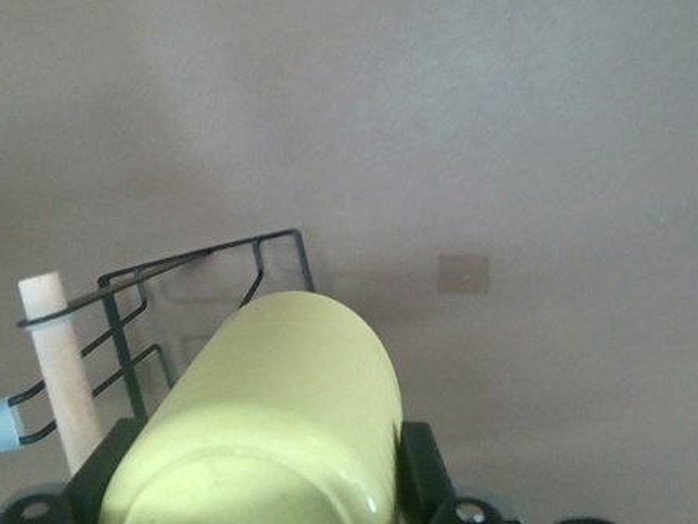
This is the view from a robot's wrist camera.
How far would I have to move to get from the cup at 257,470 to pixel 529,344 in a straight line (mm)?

279 mm

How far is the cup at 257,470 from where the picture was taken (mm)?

120 mm

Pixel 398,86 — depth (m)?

0.354 m

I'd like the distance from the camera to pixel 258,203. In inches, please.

14.6 in

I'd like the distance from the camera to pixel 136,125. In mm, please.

371 mm

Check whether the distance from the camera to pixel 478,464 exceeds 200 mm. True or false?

true

